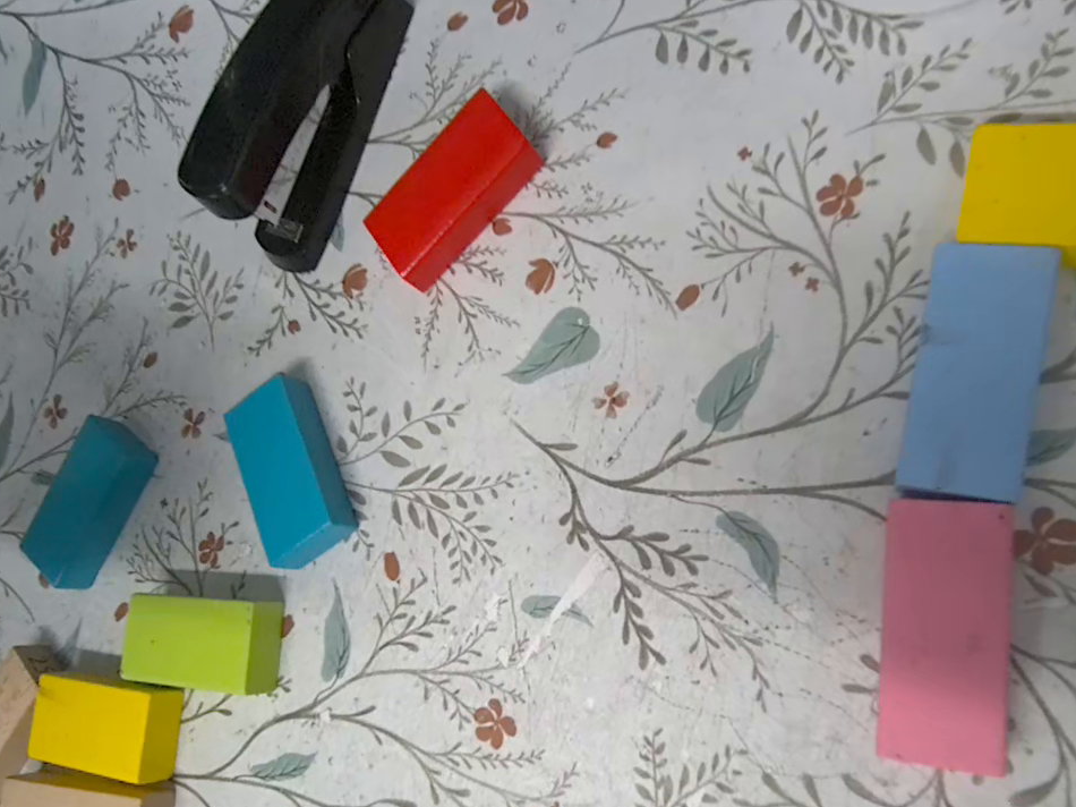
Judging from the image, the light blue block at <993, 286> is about 0.06 metres long.
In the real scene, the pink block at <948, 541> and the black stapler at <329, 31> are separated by 0.25 metres, point to point.
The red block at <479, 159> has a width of 0.03 metres.
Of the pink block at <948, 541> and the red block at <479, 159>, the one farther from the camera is the red block.
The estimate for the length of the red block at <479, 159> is 0.06 metres.
